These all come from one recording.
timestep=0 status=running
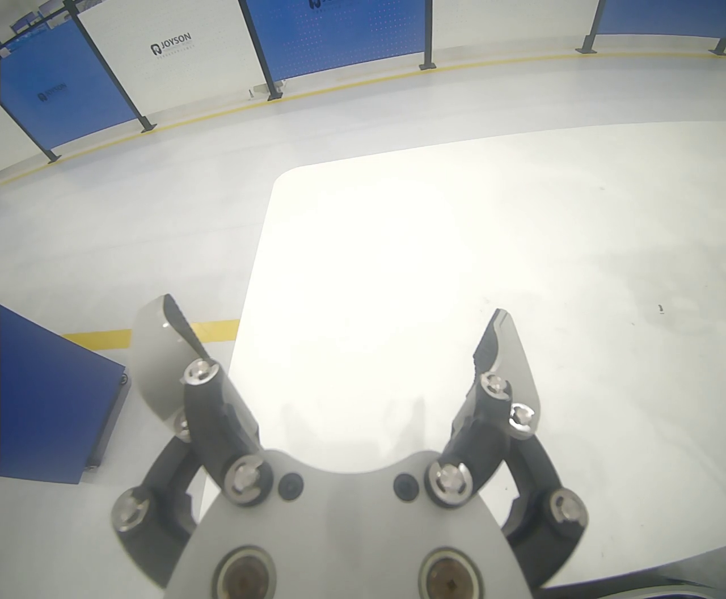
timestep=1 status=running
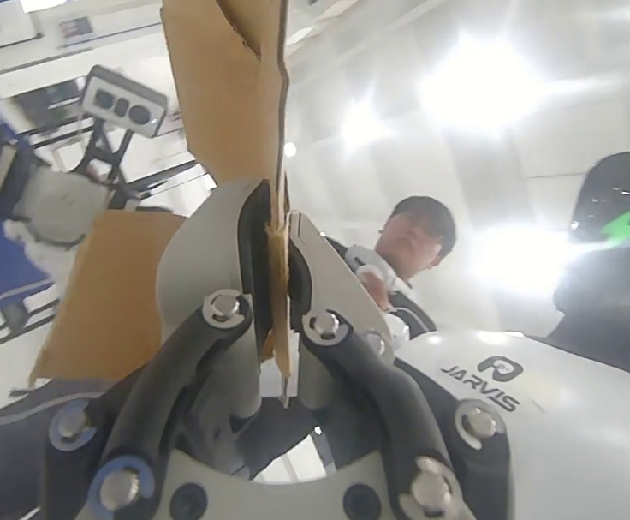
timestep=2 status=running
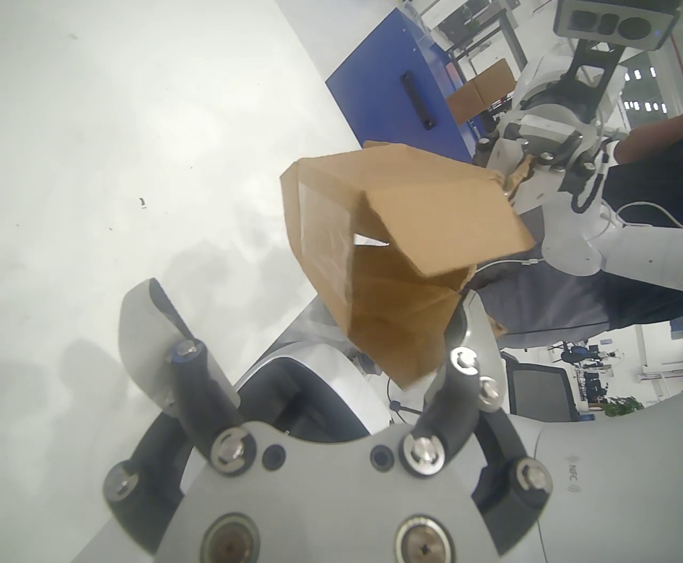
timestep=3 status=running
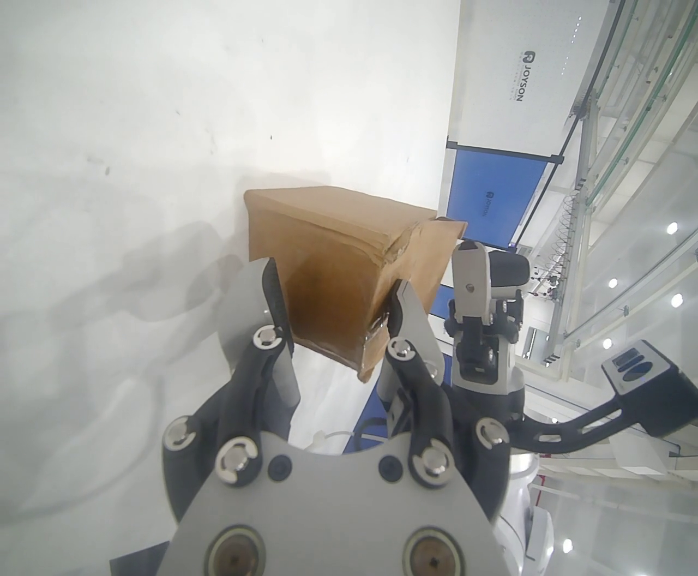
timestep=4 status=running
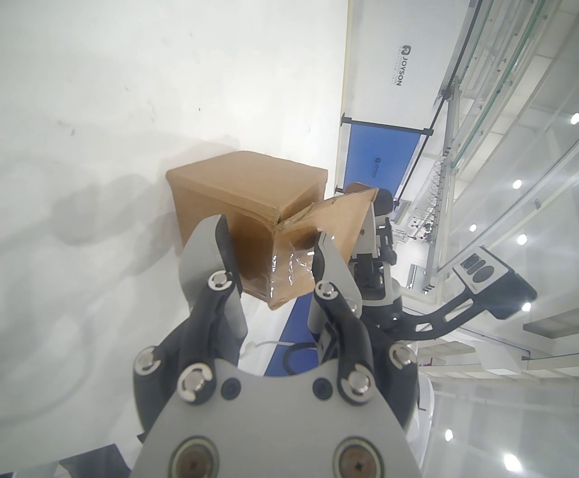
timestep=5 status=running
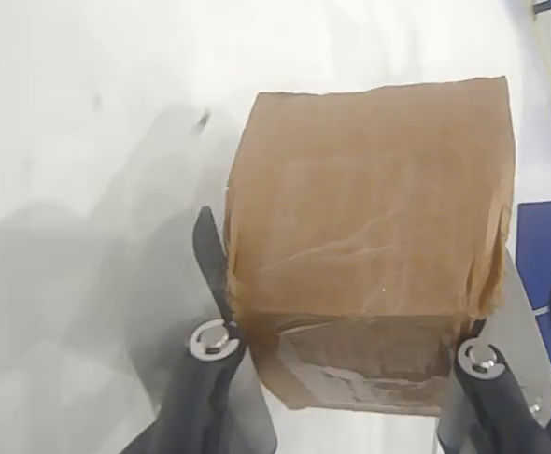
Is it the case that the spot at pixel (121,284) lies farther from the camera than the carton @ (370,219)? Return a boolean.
true
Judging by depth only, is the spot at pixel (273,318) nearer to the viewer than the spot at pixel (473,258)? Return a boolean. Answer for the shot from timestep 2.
false
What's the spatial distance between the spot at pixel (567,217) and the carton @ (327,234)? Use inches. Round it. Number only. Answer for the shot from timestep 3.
263
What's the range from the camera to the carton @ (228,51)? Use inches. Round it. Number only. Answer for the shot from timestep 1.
5
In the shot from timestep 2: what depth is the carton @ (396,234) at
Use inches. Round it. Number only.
4
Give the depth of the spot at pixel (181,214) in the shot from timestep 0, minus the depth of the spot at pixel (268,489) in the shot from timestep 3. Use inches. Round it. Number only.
67
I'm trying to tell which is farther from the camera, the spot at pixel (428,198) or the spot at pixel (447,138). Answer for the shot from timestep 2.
spot at pixel (447,138)
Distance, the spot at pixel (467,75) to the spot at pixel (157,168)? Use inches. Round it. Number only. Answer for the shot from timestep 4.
231
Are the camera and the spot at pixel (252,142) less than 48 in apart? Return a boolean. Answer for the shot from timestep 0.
false
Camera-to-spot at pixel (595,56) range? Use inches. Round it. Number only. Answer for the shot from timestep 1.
151
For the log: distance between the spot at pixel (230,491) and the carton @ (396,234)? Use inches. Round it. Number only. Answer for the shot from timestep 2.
3
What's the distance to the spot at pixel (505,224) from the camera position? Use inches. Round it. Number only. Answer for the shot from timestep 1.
207
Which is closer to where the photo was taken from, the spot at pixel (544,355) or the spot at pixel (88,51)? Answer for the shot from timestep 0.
spot at pixel (544,355)
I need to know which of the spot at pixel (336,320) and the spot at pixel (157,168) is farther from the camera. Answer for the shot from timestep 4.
spot at pixel (157,168)
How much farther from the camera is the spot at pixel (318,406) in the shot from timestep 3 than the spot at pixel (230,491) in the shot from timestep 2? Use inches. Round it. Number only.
11
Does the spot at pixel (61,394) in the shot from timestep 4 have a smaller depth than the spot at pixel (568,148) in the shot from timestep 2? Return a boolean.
true
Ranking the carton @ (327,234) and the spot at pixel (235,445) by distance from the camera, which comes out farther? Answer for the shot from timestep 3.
carton @ (327,234)
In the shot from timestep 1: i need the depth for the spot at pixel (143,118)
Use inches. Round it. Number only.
13
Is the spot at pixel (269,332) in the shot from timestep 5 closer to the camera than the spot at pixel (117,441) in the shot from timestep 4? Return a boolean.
true
